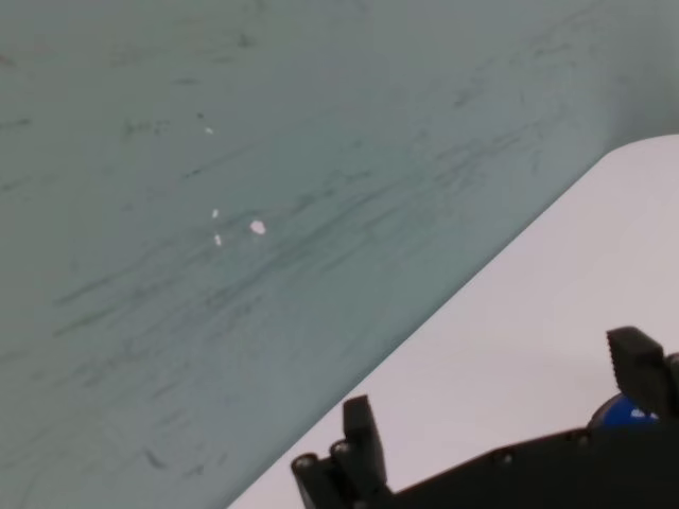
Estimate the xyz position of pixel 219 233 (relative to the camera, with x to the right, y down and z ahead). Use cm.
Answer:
(-6.8, -1.7, 34.0)

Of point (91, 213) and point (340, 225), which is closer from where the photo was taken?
point (91, 213)

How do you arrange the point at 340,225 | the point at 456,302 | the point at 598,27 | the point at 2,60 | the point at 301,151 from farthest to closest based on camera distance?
1. the point at 598,27
2. the point at 456,302
3. the point at 340,225
4. the point at 301,151
5. the point at 2,60

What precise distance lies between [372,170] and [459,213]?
10.2 centimetres

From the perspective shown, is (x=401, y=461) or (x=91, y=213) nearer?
(x=91, y=213)

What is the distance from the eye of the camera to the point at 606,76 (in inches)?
25.59

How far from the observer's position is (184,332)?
0.33m

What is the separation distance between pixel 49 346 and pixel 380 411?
18.5cm

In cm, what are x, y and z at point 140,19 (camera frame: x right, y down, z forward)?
(-9.7, -11.6, 30.2)

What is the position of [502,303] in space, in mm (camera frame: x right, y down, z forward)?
(110, 27, 453)

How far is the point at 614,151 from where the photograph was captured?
66.1 centimetres

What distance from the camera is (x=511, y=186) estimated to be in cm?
54.0

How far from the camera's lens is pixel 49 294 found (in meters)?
0.28

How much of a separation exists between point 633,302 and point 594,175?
0.25m

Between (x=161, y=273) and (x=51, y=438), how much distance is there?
0.292ft

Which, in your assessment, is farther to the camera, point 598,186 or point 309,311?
point 598,186

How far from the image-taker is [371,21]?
0.41 metres

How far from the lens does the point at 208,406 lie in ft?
1.12

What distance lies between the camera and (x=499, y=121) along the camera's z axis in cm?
52.0

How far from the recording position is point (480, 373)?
1.257ft

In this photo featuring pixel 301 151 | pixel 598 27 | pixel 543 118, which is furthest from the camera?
pixel 598 27

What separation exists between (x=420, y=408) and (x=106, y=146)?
0.22 meters

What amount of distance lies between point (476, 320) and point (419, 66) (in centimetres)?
18.2
